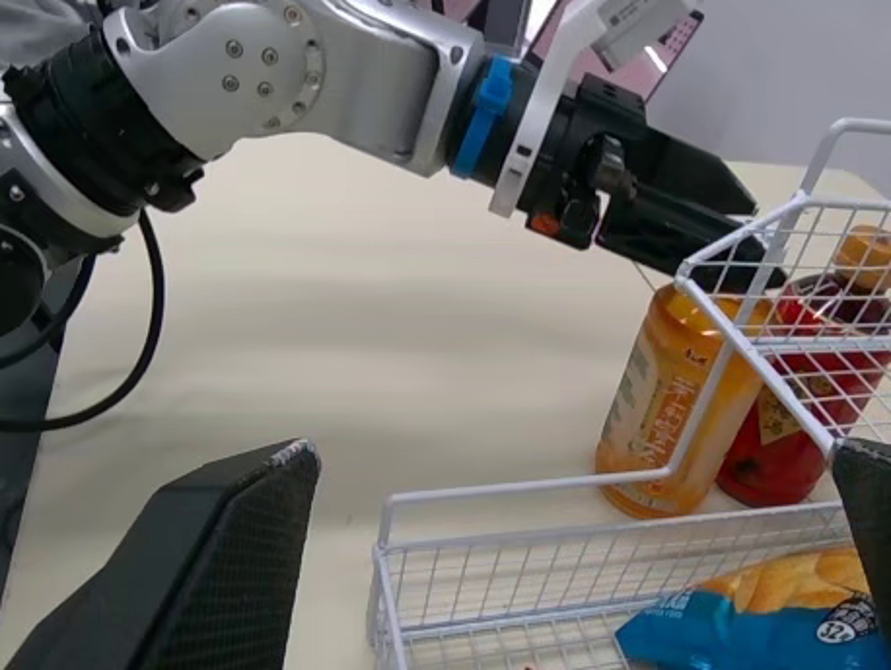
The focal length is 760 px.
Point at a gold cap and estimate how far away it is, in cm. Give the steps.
Position in the image: (870, 254)
Edges: (859, 285), (884, 230)
Apparent size = sqrt((884 - 859)^2 + (285 - 230)^2) = 60 px
Actual size ≈ 2.7 cm
Distance from the camera = focal length * actual size / apparent size = 760 * 2.7 / 60 = 34.2 cm
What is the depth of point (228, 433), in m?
0.376
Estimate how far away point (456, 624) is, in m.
0.317
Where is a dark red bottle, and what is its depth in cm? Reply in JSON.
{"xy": [775, 462], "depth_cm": 39.2}
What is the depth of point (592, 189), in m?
0.293
